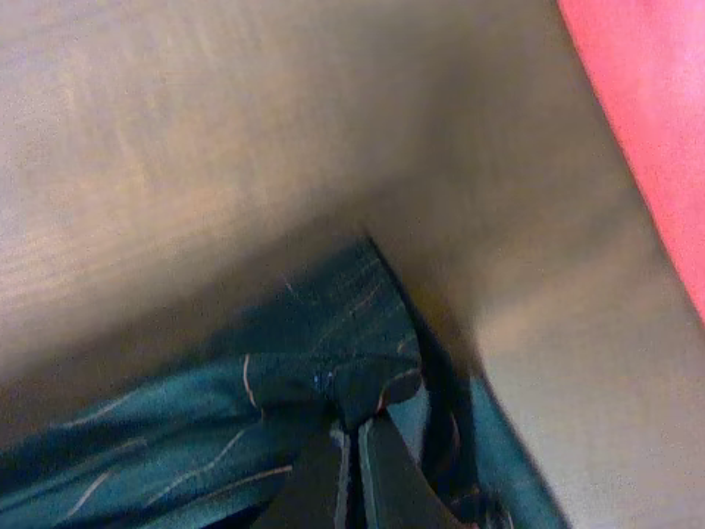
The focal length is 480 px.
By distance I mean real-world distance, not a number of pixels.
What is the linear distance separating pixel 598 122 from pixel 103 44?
0.705 ft

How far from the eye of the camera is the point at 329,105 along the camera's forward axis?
19.8cm

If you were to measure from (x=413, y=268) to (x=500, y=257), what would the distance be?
0.111ft

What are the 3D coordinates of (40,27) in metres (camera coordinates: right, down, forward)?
(-0.146, -0.111, 0.220)

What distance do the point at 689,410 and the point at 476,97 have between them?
0.142 metres

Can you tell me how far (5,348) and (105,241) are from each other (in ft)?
0.229

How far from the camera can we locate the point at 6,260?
0.221 meters

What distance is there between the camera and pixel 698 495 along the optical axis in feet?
0.569

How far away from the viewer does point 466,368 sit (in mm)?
187

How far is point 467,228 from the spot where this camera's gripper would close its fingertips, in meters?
0.115

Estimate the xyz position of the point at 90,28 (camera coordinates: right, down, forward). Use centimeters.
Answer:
(-12.0, -10.8, 21.6)

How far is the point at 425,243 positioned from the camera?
0.191 metres

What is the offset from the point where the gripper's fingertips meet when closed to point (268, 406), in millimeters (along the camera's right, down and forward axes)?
(-32, 21, 90)

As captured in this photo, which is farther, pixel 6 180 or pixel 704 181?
pixel 6 180

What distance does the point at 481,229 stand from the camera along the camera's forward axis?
18.7 centimetres

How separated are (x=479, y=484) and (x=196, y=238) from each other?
169mm

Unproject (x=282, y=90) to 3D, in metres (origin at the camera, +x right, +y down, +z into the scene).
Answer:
(-0.029, -0.074, 0.201)

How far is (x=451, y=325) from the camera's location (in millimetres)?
188

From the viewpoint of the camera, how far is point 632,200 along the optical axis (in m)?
0.179

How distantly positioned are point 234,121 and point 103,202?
0.070 meters

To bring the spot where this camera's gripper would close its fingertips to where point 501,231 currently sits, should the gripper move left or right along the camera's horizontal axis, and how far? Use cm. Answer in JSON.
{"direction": "right", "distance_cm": 5.9}

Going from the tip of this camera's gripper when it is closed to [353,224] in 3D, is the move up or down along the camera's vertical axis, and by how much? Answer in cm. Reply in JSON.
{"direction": "up", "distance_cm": 5.1}

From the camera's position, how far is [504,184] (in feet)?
0.611

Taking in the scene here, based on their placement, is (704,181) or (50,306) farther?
(50,306)

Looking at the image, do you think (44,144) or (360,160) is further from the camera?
(44,144)
